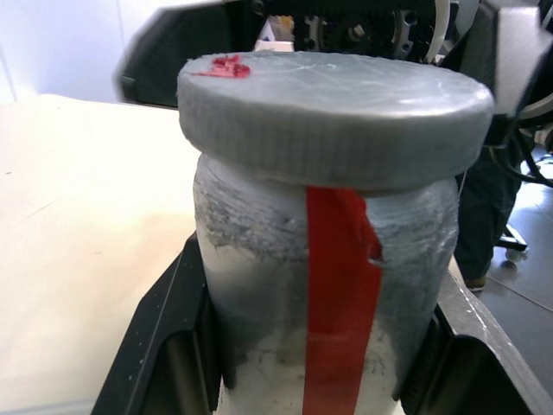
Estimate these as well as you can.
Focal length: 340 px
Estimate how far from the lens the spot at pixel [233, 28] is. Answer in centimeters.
Roughly 10.1 centimeters from the viewpoint.
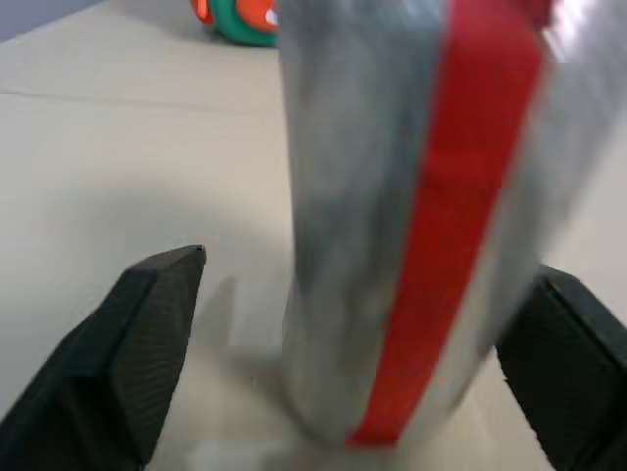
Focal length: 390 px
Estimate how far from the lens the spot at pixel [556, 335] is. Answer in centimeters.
Roughly 6.6 centimeters from the viewpoint.
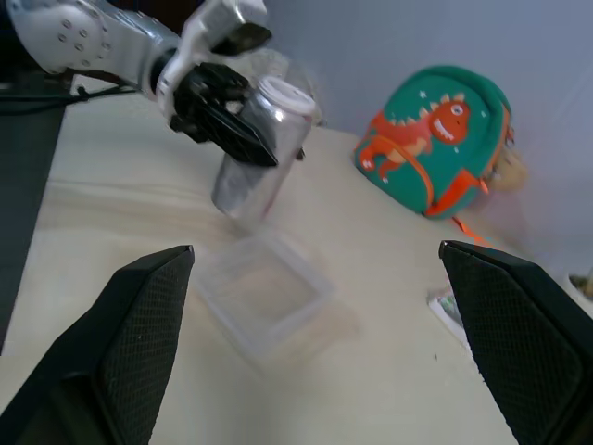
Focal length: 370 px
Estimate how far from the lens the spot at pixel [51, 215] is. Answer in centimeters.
Roughly 35.8 centimeters from the viewpoint.
